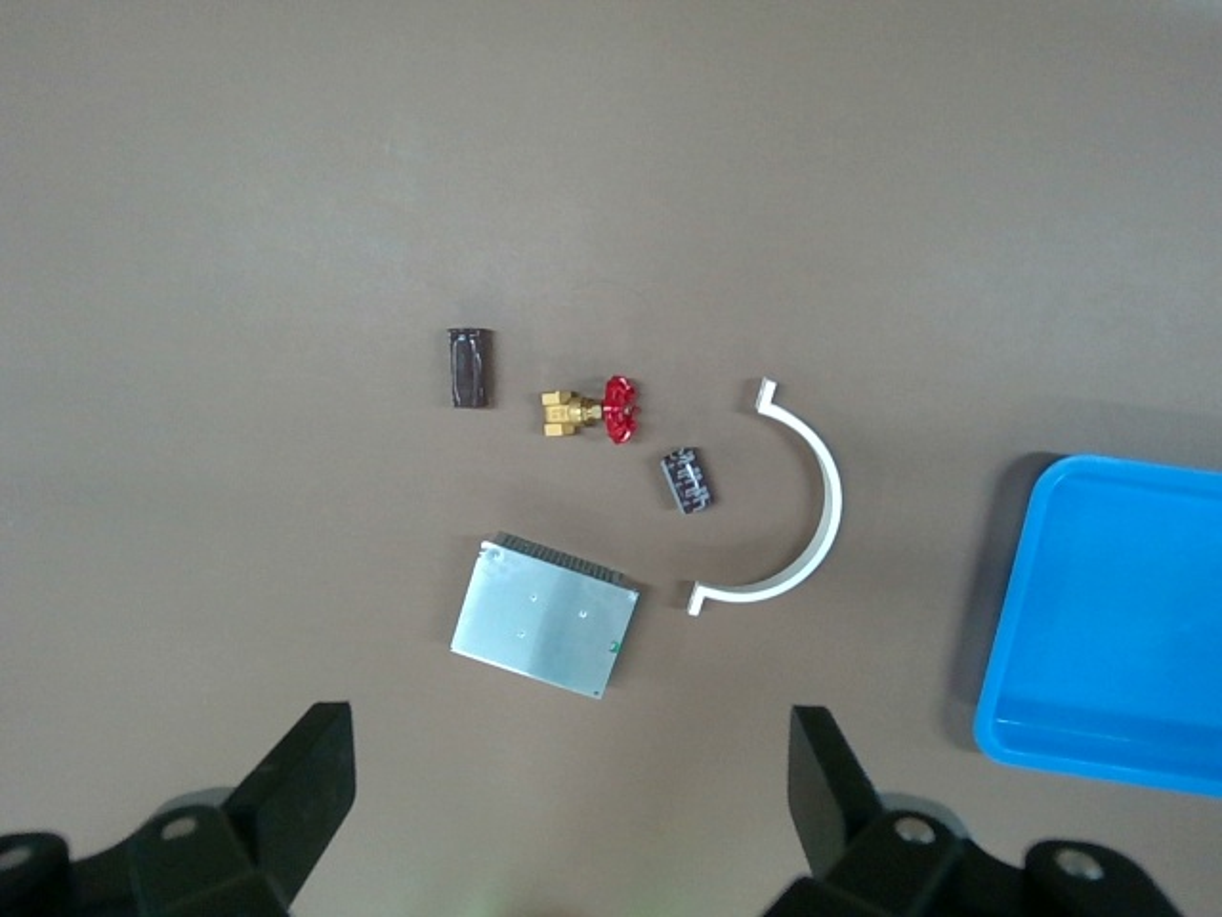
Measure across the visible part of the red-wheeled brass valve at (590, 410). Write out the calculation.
Actual size ≈ 7.2 cm
Opposite edges: (545, 410), (636, 410)
Size in the image = 636 - 545 = 91 px
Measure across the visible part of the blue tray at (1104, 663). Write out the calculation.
Actual size ≈ 26.4 cm
Opposite edges: (1095, 776), (1140, 462)
Size in the image = √((1140 - 1095)² + (776 - 462)²) = 317 px
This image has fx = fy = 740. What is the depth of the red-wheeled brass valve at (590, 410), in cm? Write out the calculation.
Distance = focal length × actual size / size in the image = 740 × 7.2 / 91 = 58.5 cm
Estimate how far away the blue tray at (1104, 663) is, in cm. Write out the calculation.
Distance = focal length × actual size / size in the image = 740 × 26.4 / 317 = 61.6 cm
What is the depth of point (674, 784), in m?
0.66
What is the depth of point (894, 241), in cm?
56.7
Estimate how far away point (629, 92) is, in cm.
55.5
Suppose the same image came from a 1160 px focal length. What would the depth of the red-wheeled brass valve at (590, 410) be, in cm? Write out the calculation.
Distance = focal length × actual size / size in the image = 1160 × 7.2 / 91 = 91.8 cm
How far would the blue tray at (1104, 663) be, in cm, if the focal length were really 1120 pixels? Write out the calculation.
Distance = focal length × actual size / size in the image = 1120 × 26.4 / 317 = 93.3 cm
